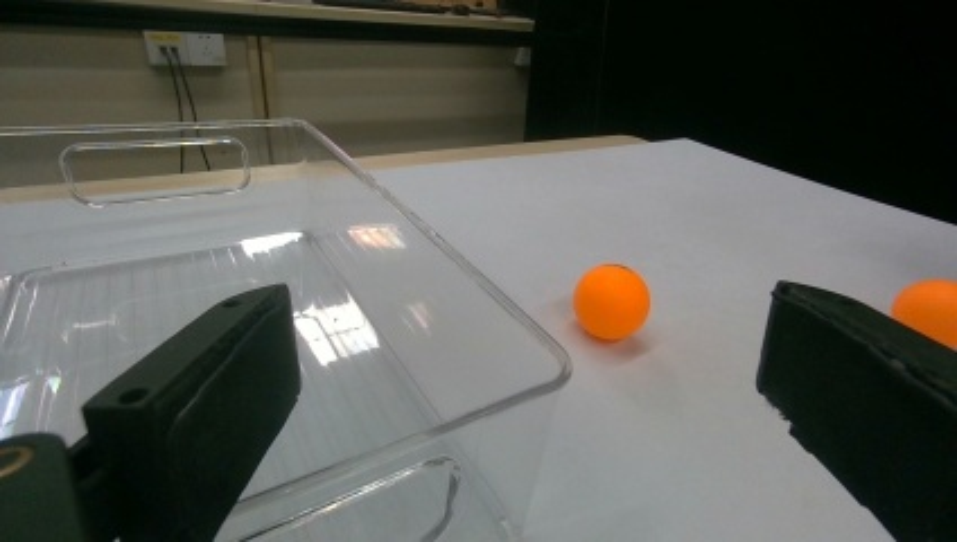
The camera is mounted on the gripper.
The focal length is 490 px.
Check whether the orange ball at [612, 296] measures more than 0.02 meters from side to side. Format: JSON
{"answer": true}
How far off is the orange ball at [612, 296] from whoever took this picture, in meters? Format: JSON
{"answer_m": 0.247}
